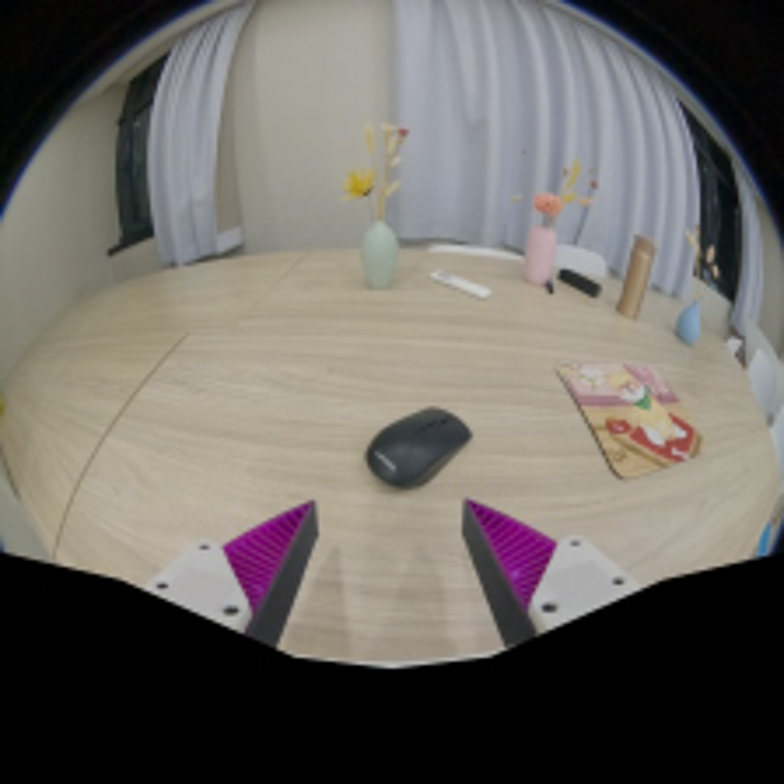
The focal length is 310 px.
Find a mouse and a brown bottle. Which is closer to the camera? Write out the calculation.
Mouse: at (411, 449), depth: about 26.1 cm
Brown bottle: at (635, 292), depth: about 52.5 cm
Compare the depths: 26.1 < 52.5
Closer: mouse
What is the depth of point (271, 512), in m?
0.238
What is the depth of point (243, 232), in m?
1.140
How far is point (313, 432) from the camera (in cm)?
31.1
